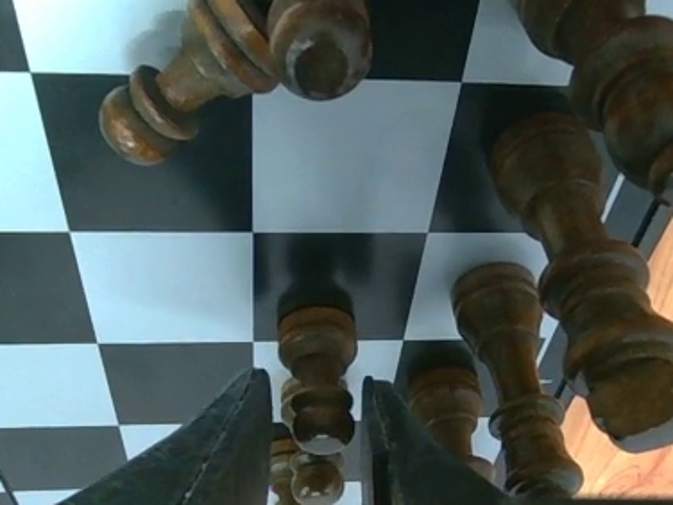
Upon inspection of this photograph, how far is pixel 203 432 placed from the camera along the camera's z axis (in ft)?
0.351

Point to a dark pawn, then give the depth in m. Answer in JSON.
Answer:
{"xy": [317, 339], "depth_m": 0.148}

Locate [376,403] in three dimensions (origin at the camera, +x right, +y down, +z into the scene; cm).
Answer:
(0.6, 2.4, 12.1)

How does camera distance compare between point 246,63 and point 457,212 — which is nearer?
point 246,63

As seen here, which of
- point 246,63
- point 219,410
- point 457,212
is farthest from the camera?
point 457,212

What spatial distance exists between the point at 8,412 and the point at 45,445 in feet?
0.052

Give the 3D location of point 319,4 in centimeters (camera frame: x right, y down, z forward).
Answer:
(-0.2, -2.6, 8.3)

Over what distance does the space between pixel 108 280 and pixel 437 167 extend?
0.064 meters

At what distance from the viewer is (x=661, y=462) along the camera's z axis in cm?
25.0

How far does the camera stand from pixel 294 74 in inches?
3.35

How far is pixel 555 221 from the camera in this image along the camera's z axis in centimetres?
11.3

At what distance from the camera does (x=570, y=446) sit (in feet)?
0.778

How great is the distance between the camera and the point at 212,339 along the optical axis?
0.520 ft

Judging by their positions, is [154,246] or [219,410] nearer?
[219,410]

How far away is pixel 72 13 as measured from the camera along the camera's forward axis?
106 millimetres

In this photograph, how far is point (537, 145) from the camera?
0.120m

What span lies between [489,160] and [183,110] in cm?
5.2
